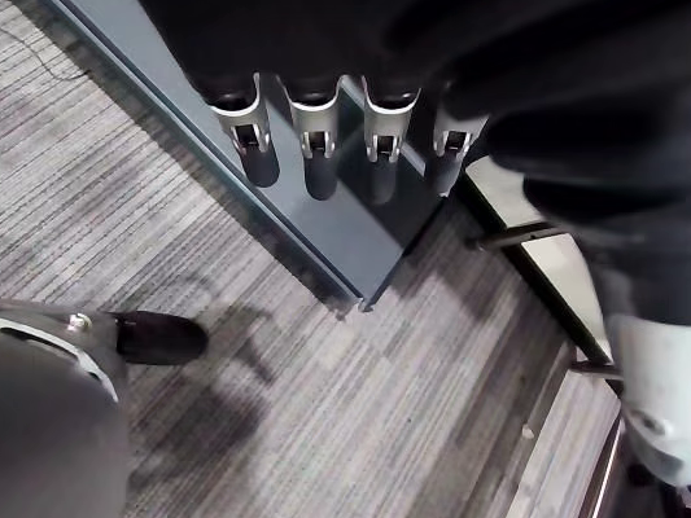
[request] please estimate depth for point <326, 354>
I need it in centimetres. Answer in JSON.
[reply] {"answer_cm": 64.6}
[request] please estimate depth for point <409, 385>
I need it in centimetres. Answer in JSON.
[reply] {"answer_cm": 70.7}
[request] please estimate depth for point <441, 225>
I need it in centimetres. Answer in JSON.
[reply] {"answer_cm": 80.9}
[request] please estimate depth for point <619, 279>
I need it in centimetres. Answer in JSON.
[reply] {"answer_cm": 7.6}
